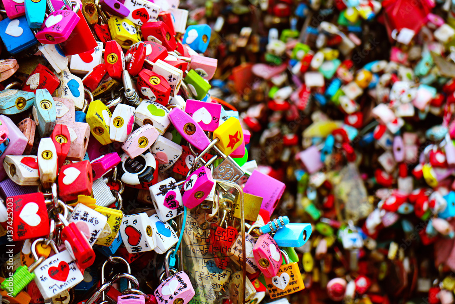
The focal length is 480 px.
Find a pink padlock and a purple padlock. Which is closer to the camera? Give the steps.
Pink padlock: pixel (267, 255), depth ≈ 38.2 cm
Purple padlock: pixel (265, 191), depth ≈ 44.6 cm
Compare the depths: 38.2 < 44.6
Closer: pink padlock
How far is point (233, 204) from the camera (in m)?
0.40
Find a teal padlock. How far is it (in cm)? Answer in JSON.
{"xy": [44, 112], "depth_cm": 35.3}
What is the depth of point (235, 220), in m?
0.40
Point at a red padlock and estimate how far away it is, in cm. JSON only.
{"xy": [77, 244], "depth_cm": 32.6}
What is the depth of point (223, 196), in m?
0.41
